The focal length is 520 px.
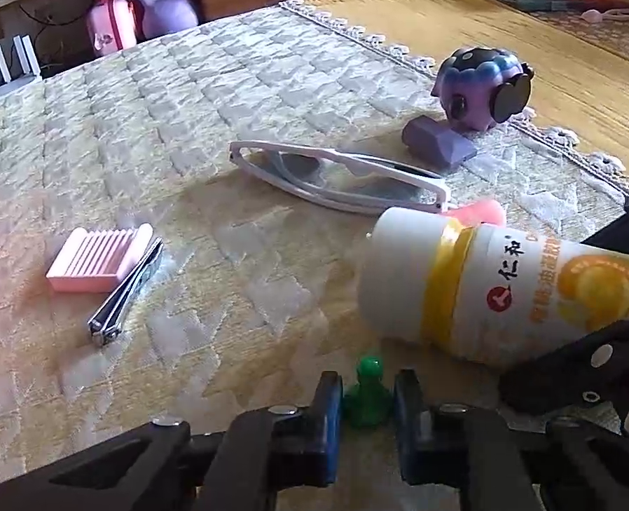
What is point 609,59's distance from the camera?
36.1cm

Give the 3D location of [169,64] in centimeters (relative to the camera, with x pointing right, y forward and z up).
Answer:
(-13.3, 43.9, 17.1)

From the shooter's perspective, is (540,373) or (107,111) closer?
(540,373)

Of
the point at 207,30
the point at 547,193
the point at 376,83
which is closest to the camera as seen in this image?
the point at 547,193

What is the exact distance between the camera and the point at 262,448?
3.46 inches

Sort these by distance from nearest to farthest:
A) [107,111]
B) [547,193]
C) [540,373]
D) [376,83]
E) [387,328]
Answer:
1. [540,373]
2. [387,328]
3. [547,193]
4. [376,83]
5. [107,111]

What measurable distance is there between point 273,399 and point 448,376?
5.9cm

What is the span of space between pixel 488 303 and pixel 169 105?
30.0 cm

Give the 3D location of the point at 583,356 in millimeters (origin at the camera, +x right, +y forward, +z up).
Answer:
(69, 122, -26)

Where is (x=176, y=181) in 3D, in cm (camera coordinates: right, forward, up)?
(-7.7, 28.5, 4.1)

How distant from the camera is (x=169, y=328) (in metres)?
0.20

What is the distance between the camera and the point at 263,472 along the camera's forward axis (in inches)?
3.14

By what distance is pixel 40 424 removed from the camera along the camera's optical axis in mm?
174

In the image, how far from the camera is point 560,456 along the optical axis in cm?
8.0

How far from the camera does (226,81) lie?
0.38 metres

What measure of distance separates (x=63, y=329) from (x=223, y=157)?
0.14m

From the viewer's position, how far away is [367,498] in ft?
0.46

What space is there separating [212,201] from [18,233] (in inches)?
4.82

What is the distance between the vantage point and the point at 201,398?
0.18 m

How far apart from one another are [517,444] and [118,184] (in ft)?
0.88

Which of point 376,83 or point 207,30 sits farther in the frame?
point 207,30

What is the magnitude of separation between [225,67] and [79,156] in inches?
5.66

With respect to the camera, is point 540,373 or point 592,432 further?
point 540,373
